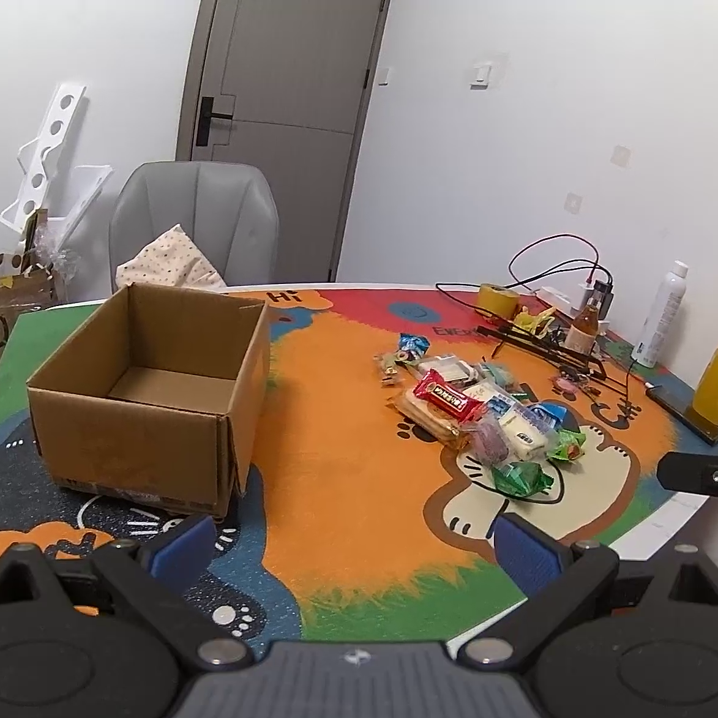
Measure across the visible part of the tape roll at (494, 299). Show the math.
Real size ≈ 8.2 cm
Edges: (476, 296), (518, 306)
Apparent size = √((518 − 476)² + (306 − 296)²) = 43 px
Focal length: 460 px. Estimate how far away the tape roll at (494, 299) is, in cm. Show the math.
Depth = focal length × real size ÷ apparent size = 460 × 8.2 ÷ 43 = 87.7 cm
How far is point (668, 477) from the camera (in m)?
0.188
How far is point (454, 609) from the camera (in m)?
0.308
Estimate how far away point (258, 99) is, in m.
1.717
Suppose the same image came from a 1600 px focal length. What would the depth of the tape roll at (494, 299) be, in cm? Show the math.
Depth = focal length × real size ÷ apparent size = 1600 × 8.2 ÷ 43 = 305.1 cm
